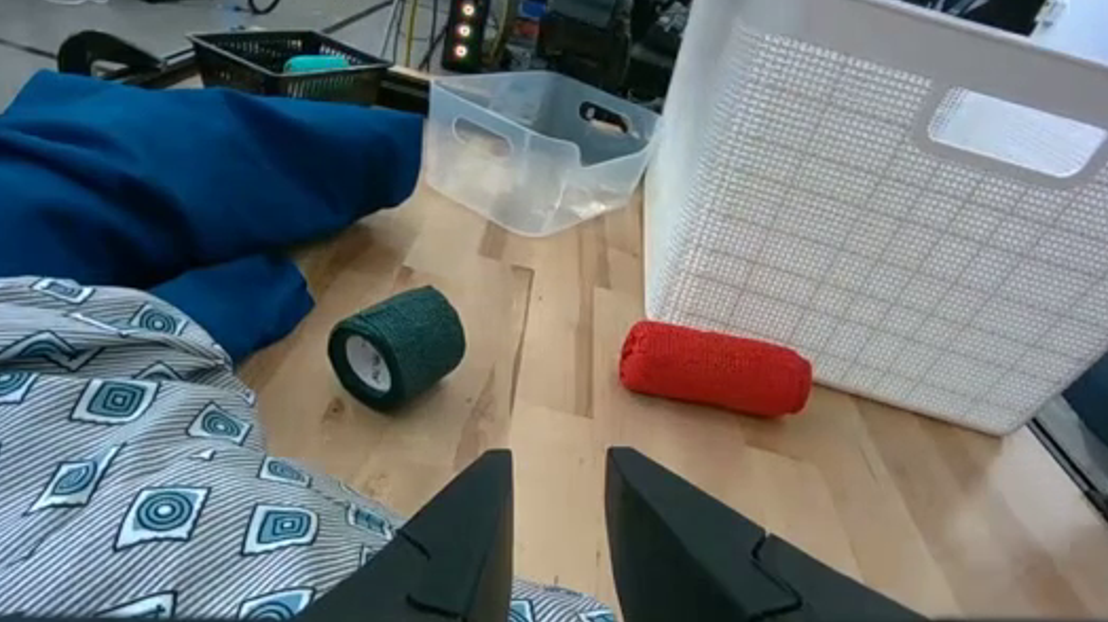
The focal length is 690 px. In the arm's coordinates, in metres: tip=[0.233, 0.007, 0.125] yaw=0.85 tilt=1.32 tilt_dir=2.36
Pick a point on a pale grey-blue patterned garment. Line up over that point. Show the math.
Pale grey-blue patterned garment: at (56, 481)
Spot straight below the gripper: below the image
Offset right in the image: about -0.105 m
Offset up in the image: about 0.036 m
Image right, in the arm's axes = (cos(yaw), sin(yaw)) = (cos(0.85), sin(0.85)) = (0.660, 0.751)
Image up, in the arm's axes = (-sin(yaw), cos(yaw)) = (-0.751, 0.660)
Move = offset right * image right + offset up * image up = -0.105 * (0.660, 0.751) + 0.036 * (-0.751, 0.660) = (-0.096, -0.055) m
New position = tip + move = (0.233, 0.007) + (-0.096, -0.055) = (0.137, -0.048) m
Length of the move = sqrt((-0.096)^2 + (-0.055)^2) = 0.111 m
Lined up already (within 0.02 m)? 0.111 >= 0.02, so no
